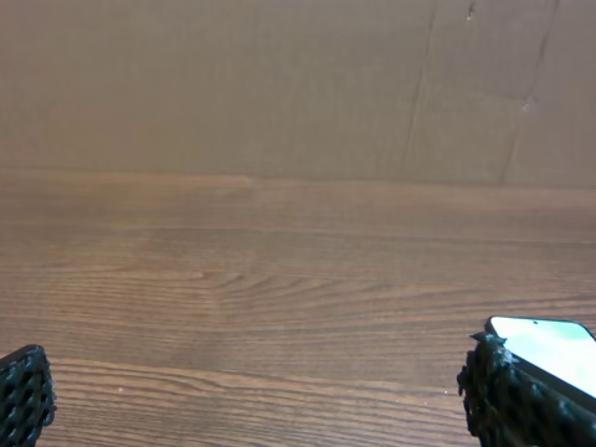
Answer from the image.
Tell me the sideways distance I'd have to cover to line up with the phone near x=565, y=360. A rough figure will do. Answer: Right 24 cm.
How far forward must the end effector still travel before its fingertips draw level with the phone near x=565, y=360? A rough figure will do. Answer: 15 cm.
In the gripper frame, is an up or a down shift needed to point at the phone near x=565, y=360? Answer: Down.
